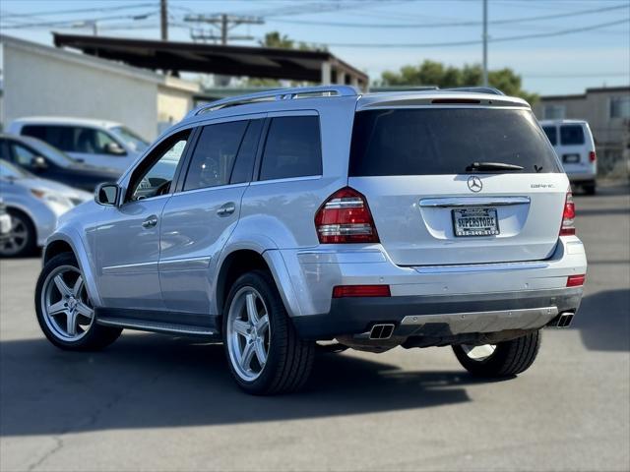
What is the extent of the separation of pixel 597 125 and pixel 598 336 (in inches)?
2231

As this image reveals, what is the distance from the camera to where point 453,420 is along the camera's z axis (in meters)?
6.96

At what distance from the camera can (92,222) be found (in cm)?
911

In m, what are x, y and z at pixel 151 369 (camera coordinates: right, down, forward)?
(-1.24, 1.01, 8.69)

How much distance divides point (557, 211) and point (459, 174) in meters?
0.75

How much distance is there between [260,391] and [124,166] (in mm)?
17251

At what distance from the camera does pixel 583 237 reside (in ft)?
64.9

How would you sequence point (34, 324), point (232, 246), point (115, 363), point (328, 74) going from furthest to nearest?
point (328, 74) > point (34, 324) > point (115, 363) > point (232, 246)

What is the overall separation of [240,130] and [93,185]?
13.2 meters

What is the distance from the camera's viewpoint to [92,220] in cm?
912

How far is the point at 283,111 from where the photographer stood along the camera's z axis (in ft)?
24.8

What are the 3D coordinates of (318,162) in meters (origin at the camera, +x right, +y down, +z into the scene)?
(0.02, -0.45, 7.04)

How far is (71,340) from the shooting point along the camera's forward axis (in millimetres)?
9375

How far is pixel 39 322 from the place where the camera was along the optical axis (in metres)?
9.50

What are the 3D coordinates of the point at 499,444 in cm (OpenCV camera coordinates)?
(103, 117, 641)

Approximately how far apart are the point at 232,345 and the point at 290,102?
1.67m

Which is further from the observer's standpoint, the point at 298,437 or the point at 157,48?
the point at 157,48

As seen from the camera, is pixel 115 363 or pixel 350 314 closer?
pixel 350 314

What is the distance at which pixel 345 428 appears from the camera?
22.2 ft

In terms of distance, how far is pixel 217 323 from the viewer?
7844 mm

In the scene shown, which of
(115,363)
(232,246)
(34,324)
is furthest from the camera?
(34,324)

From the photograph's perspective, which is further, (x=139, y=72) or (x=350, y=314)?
(x=139, y=72)

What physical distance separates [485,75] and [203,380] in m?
40.5
